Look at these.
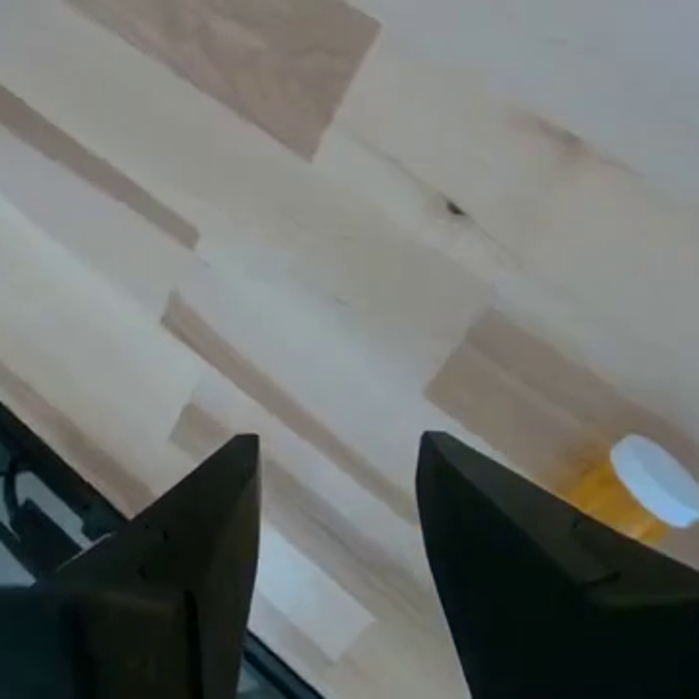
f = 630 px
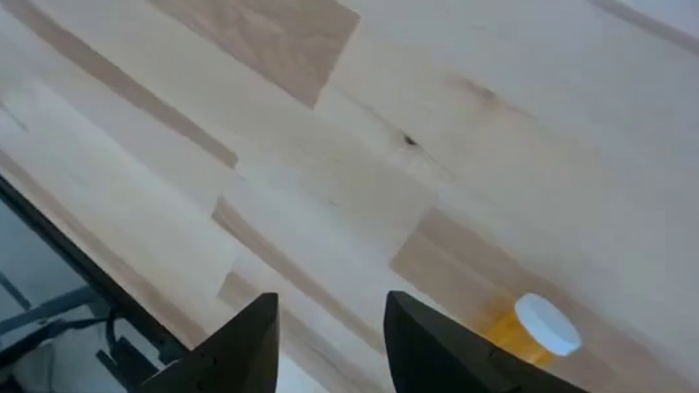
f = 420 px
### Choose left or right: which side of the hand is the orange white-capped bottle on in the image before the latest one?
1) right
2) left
1) right

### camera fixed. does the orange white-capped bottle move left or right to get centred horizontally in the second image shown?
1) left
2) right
1) left

